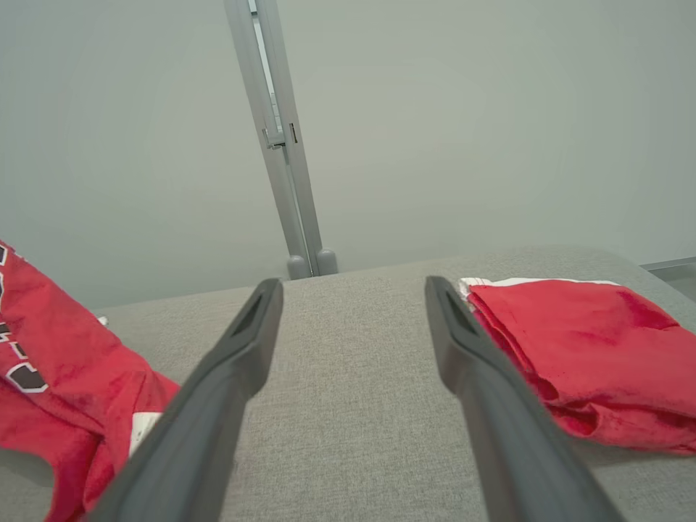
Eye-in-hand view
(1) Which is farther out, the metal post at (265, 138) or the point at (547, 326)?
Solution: the metal post at (265, 138)
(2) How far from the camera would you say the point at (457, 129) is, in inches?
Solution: 21.3 in
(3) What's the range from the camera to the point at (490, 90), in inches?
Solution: 20.5 in
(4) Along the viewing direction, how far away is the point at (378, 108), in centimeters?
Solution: 51.9 cm
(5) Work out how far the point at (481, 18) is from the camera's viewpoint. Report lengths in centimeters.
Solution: 47.6 cm
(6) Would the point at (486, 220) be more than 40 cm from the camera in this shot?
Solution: yes
